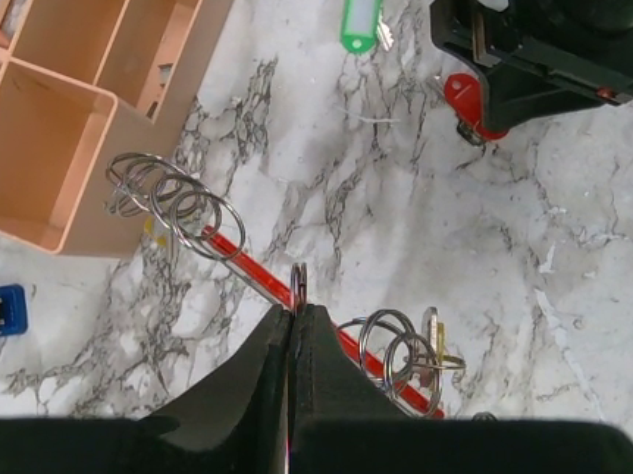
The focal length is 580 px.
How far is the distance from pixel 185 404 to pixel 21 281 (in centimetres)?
33.6

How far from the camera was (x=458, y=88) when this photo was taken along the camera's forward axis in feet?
1.150

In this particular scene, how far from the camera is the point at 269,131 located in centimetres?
36.3

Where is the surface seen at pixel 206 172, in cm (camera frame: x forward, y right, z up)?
(36.5, -6.9, 4.1)

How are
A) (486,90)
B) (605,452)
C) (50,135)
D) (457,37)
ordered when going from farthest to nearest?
(50,135) → (486,90) → (457,37) → (605,452)

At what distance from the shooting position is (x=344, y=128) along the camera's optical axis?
14.11 inches

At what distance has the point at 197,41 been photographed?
1.120 ft

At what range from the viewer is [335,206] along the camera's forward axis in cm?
35.6

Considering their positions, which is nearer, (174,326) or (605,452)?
(605,452)

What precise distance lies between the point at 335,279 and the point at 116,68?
0.175 meters

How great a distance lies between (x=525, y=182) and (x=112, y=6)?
0.888 feet

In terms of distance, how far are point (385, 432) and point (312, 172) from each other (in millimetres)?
330

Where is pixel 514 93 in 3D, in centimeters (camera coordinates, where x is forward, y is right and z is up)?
(29.6, 10.2, 7.4)

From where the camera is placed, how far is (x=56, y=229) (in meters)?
0.359

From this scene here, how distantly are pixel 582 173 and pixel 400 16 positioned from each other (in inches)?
5.80

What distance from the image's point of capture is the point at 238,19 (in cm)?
37.0

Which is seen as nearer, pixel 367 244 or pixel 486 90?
pixel 486 90

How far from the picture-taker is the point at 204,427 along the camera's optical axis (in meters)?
0.071

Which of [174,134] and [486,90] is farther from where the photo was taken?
[174,134]

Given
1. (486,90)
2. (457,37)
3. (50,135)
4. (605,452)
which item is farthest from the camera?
(50,135)

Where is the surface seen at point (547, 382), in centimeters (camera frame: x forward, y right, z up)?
(33.7, 13.7, -8.6)

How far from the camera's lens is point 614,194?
34.0 cm

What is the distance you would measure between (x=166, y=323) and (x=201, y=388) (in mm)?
283
